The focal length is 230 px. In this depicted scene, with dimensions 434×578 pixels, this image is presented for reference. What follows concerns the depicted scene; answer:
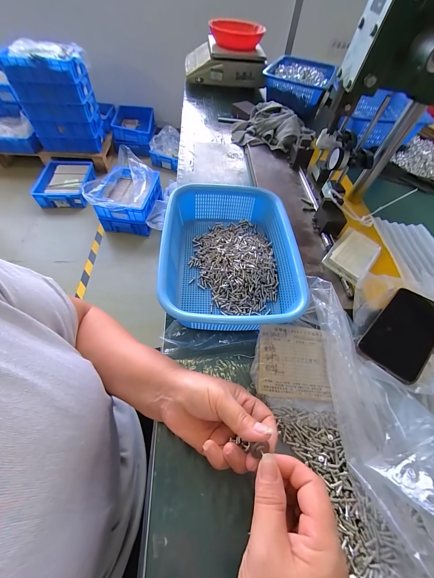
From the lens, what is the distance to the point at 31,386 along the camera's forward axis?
181mm

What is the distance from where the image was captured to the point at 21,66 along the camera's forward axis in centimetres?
157.8

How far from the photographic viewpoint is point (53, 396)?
0.194 m

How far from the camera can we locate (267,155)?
62.1 centimetres

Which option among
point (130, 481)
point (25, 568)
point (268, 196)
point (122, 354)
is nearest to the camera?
point (25, 568)

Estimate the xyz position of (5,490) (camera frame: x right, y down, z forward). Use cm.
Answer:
(-13.3, 12.7, 14.7)

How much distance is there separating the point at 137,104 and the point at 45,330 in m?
2.482

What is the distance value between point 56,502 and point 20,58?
248.4cm

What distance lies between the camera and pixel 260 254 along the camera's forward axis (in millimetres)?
407

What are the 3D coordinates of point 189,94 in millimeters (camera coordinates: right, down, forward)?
(-106, -758, 905)

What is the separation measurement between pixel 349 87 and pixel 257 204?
21.3cm

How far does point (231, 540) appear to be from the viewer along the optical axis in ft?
0.741

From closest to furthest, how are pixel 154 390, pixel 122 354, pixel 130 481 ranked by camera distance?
pixel 154 390 < pixel 122 354 < pixel 130 481

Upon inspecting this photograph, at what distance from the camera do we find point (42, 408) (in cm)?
18.1

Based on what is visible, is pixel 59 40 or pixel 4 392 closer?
pixel 4 392

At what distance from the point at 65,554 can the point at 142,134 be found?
7.946 feet

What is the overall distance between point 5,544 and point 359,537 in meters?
0.302

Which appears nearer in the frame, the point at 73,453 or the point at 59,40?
the point at 73,453

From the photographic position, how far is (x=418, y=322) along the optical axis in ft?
1.144

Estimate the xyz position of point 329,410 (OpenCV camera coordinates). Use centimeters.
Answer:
(14.0, 15.1, 28.7)

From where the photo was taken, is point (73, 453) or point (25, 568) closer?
point (25, 568)

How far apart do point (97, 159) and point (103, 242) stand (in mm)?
866

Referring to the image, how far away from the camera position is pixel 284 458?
0.202m
